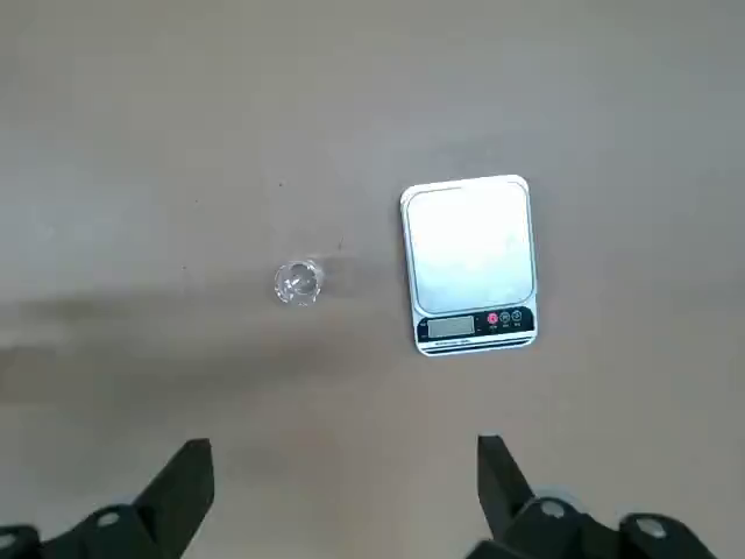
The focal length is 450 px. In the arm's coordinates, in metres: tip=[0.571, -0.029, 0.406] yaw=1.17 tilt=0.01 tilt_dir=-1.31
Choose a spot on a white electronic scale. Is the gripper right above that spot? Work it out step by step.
White electronic scale: at (469, 263)
Spot straight below the gripper: (370, 286)
Error right in the image ≈ 0.114 m
Error up in the image ≈ 0.030 m
Image right, in the arm's axes = (cos(yaw), sin(yaw)) = (cos(1.17), sin(1.17)) = (0.390, 0.921)
Image up, in the arm's axes = (-sin(yaw), cos(yaw)) = (-0.921, 0.390)
Move = error right * image right + error up * image up = 0.114 * (0.390, 0.921) + 0.030 * (-0.921, 0.390) = (0.017, 0.117) m
Target = tip + move = (0.571, -0.029) + (0.017, 0.117) = (0.588, 0.088) m
Length of the move = sqrt(0.017^2 + 0.117^2) = 0.118 m
Lined up (within 0.02 m)? 0.118 >= 0.02, so no
